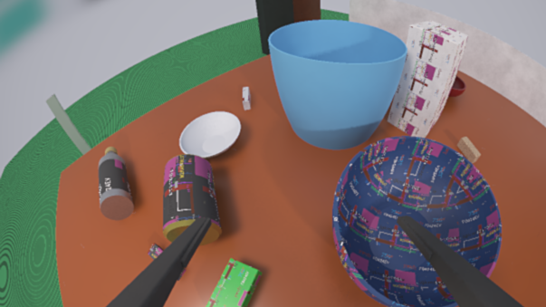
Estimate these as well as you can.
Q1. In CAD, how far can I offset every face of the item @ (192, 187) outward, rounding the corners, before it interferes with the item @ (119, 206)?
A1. 79 mm

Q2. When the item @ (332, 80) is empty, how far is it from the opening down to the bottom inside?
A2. 165 mm

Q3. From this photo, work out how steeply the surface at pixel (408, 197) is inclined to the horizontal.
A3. 35 degrees

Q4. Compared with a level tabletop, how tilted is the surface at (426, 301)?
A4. 65 degrees

